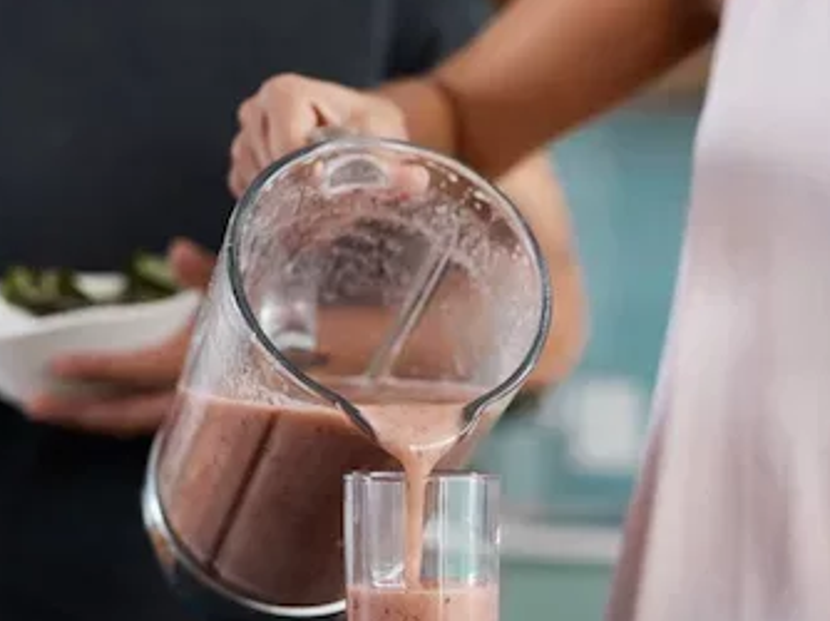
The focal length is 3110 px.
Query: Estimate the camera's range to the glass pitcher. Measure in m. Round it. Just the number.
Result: 1.4
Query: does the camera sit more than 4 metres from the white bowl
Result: no
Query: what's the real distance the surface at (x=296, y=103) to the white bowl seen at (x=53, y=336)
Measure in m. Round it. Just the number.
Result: 0.3
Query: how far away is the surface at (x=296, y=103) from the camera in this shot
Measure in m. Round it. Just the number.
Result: 1.4
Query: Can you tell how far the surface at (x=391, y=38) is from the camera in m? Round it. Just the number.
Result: 1.8
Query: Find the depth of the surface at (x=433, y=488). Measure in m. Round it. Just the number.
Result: 1.2
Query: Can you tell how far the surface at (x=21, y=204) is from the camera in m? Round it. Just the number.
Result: 1.8
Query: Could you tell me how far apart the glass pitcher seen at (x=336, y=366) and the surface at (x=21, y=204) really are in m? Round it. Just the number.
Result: 0.5
